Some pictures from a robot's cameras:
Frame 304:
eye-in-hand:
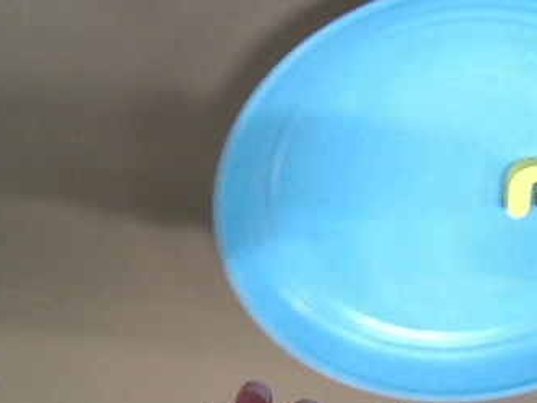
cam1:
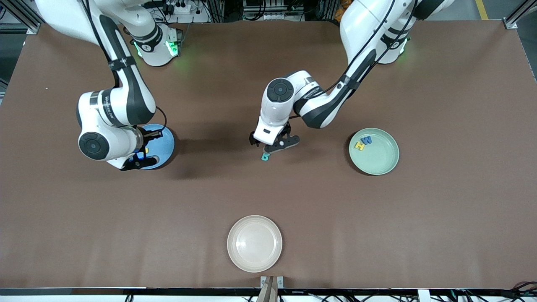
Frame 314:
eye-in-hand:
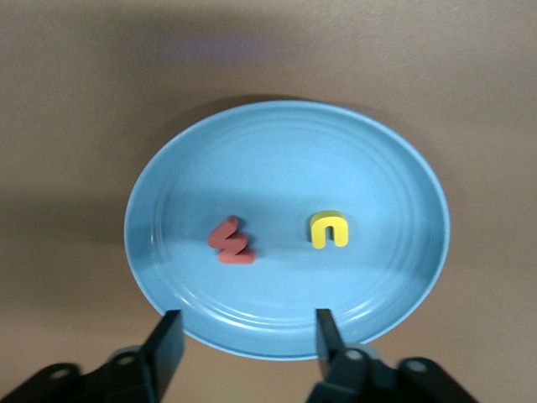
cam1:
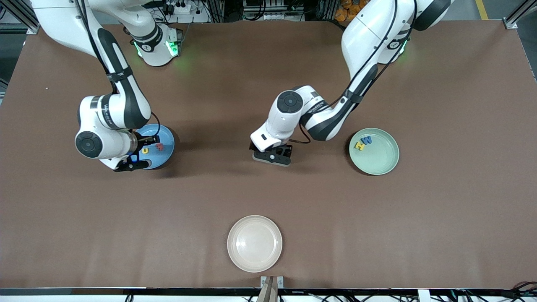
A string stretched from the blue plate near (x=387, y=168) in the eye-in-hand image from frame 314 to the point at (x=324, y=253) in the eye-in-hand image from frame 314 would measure 0.07 meters.
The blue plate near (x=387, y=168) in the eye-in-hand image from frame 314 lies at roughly 0.18 meters from the camera.
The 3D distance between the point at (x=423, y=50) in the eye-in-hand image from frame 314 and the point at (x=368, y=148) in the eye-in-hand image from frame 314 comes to 0.06 meters.
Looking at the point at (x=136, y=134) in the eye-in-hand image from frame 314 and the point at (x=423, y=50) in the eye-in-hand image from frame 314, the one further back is the point at (x=136, y=134) in the eye-in-hand image from frame 314.
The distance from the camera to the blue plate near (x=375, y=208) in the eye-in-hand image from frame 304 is 0.26 meters.
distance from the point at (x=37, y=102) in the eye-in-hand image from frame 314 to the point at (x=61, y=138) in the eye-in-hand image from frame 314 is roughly 0.02 meters
